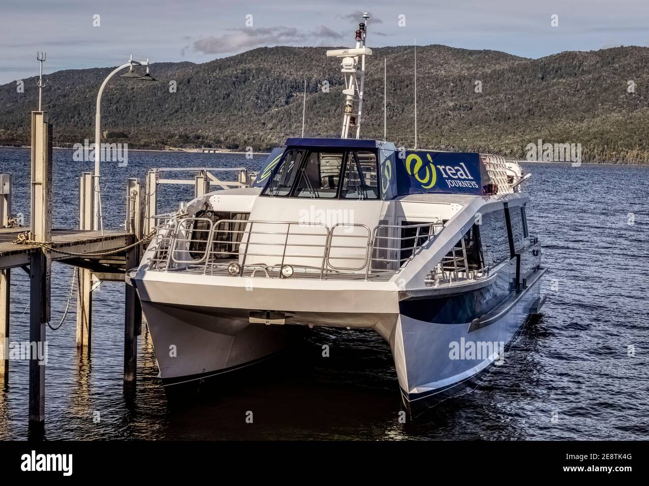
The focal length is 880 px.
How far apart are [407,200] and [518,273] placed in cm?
467

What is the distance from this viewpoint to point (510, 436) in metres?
13.6

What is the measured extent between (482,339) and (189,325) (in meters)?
4.94

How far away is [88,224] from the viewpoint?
1587cm

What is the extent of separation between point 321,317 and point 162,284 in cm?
225

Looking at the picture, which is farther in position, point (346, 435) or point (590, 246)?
point (590, 246)

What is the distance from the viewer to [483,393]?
50.5 ft

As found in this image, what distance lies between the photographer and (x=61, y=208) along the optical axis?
144ft

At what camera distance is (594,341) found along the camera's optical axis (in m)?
19.8

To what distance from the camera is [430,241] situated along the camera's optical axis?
12.5 m

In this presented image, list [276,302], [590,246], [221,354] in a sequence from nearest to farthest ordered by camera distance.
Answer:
[276,302] → [221,354] → [590,246]

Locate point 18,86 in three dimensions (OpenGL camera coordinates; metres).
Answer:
(-6.94, 3.56, -19.89)

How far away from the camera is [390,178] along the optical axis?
1422 centimetres

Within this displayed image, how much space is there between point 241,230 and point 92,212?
11.0ft

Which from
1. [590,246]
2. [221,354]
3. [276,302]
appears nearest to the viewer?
[276,302]

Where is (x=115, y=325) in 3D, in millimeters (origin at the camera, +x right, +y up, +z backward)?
(-4715, -1869, -19822)

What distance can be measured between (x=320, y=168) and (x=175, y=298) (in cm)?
316

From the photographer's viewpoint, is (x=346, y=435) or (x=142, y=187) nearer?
(x=346, y=435)

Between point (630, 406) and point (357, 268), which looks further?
point (630, 406)

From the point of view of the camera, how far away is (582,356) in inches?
730

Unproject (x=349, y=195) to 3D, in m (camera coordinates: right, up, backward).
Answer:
(0.39, 0.72, -13.44)

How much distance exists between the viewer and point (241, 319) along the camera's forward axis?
1287 centimetres
